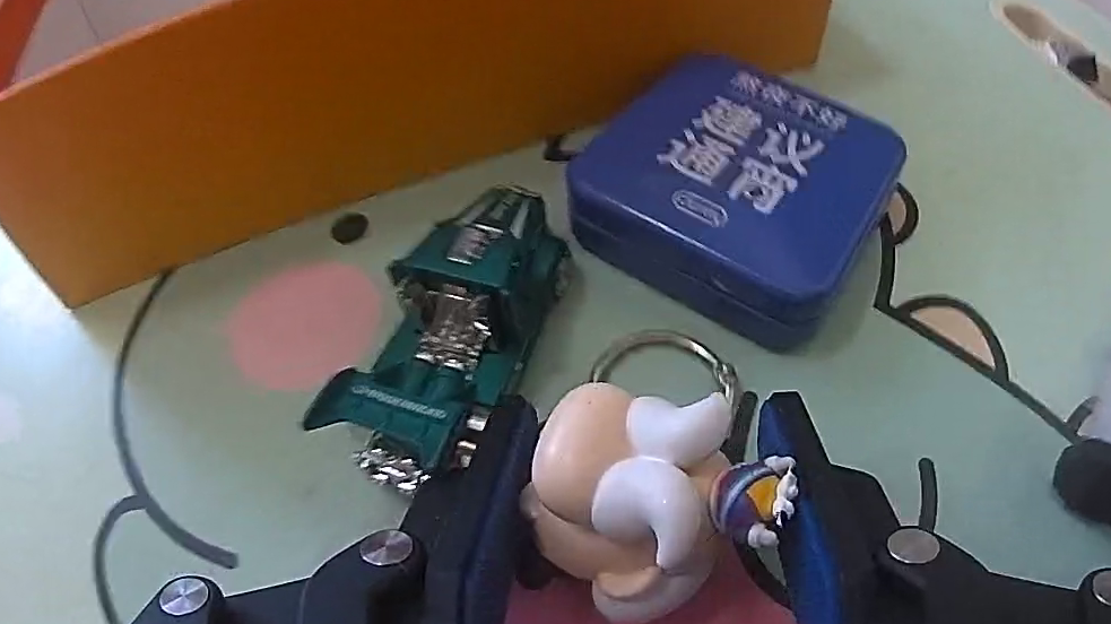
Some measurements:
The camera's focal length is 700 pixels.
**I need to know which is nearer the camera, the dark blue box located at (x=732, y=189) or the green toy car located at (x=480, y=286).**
the green toy car

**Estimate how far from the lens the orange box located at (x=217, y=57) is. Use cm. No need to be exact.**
around 12 cm

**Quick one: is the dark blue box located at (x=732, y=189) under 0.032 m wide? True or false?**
false

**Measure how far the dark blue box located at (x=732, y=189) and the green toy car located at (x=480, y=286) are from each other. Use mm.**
around 56 mm

